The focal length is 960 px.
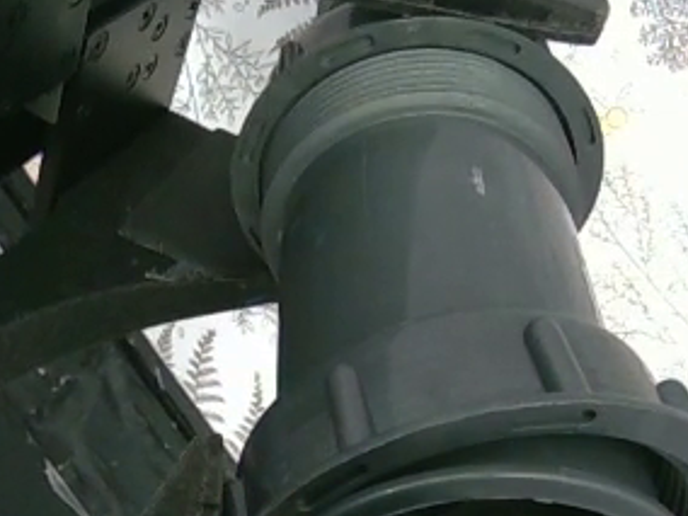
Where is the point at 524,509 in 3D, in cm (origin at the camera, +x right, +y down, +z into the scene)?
(2.8, 3.9, 14.5)

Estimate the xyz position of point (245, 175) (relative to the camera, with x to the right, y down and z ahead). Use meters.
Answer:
(-0.018, -0.015, 0.178)

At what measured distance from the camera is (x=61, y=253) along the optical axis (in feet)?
0.614

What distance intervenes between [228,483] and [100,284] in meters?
0.076

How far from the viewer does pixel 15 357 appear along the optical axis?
17.6 cm

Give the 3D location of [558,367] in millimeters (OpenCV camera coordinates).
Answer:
(24, 13, 109)

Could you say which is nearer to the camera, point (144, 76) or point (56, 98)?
point (56, 98)

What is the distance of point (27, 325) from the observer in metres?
0.173

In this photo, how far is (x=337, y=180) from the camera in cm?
15.3

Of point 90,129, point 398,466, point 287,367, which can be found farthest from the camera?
point 90,129

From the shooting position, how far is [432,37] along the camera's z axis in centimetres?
16.5

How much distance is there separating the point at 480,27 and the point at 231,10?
0.306 metres

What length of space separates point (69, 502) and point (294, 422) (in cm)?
37.4

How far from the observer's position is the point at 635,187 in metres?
0.429

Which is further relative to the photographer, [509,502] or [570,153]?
[570,153]

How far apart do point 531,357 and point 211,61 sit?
1.193ft

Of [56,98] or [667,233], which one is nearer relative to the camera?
[56,98]

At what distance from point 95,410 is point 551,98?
0.339 meters

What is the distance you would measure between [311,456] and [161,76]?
13.3cm

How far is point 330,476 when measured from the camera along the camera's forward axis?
0.105 meters

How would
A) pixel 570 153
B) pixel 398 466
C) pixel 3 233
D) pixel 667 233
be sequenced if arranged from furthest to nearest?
pixel 3 233 → pixel 667 233 → pixel 570 153 → pixel 398 466

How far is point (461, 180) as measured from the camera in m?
0.146

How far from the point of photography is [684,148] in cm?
42.8
